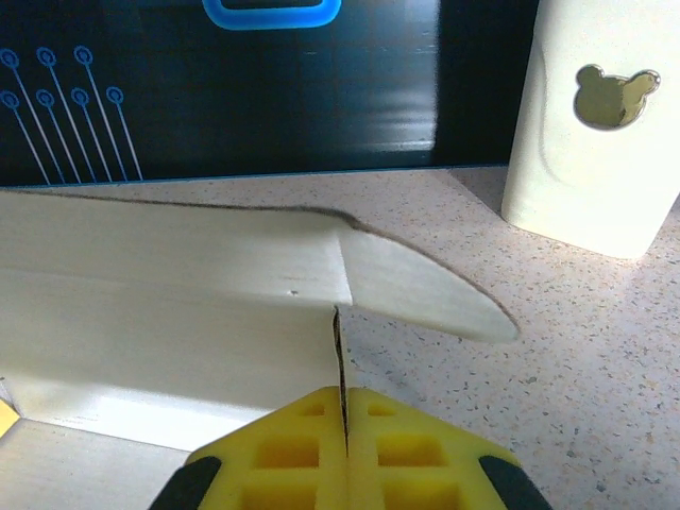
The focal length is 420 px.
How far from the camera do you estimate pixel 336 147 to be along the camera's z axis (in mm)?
480

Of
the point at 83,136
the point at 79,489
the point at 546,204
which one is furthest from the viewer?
the point at 83,136

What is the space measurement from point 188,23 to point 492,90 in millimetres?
320

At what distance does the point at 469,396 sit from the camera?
0.231 m

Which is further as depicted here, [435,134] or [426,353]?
[435,134]

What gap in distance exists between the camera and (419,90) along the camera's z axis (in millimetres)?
446

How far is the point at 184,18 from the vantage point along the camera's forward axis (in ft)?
1.309

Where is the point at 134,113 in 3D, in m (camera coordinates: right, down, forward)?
(-0.226, -0.159, 0.449)

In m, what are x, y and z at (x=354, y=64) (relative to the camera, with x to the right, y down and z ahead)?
(0.013, -0.202, 0.428)

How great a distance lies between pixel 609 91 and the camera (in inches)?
10.69

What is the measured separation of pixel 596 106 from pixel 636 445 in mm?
212

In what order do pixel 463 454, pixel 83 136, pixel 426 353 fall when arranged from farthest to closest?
pixel 83 136 → pixel 426 353 → pixel 463 454

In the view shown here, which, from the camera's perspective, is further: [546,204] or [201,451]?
[546,204]

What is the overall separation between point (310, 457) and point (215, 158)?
46.1cm

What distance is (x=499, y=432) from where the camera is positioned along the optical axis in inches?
8.40

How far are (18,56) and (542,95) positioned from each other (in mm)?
491

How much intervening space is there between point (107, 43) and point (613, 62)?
1.445ft

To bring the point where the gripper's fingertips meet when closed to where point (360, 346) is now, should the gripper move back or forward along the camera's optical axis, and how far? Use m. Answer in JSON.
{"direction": "forward", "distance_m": 0.169}

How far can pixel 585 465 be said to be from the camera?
0.652ft

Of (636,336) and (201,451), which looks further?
(636,336)

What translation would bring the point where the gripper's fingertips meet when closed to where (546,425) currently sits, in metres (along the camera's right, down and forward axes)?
(0.106, 0.053, 0.123)

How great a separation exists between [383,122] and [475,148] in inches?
4.51

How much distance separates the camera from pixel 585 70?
27.3 cm

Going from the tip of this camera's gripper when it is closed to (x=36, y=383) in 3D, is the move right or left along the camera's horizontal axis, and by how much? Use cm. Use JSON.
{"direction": "left", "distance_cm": 17.4}

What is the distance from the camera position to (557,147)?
0.309 meters

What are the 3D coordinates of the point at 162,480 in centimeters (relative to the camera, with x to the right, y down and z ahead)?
(-8.7, 10.7, 19.9)

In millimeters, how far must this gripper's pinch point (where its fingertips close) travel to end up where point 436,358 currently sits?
172
